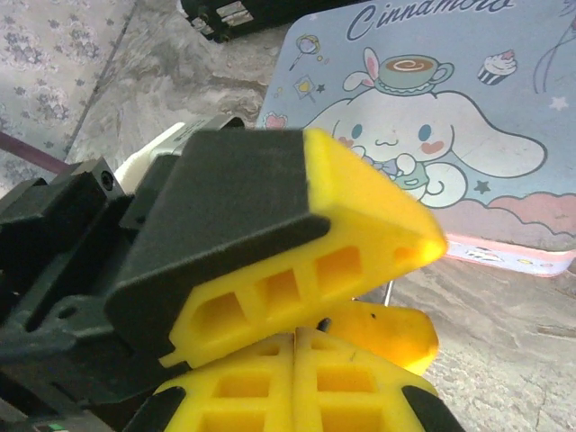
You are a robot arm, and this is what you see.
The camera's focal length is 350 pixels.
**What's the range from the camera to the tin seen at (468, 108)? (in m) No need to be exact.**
The depth is 0.15m.

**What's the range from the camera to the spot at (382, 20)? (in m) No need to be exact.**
The depth is 0.19m.

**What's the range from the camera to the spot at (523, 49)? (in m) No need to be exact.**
The depth is 0.15m.

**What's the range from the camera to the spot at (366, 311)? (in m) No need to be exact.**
The depth is 0.12m.

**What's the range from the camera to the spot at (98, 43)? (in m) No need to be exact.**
The depth is 0.59m.

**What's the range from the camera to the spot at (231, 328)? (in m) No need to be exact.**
The depth is 0.07m.

